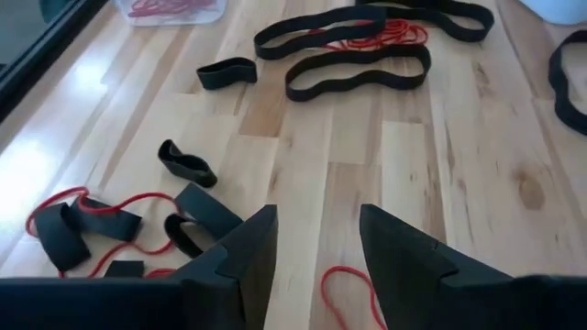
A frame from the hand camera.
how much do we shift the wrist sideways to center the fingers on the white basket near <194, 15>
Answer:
131 mm to the left
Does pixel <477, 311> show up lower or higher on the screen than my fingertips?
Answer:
lower
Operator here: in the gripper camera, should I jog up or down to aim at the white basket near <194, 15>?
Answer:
up
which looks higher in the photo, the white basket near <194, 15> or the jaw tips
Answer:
the white basket near <194, 15>
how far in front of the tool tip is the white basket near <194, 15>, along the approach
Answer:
294 mm
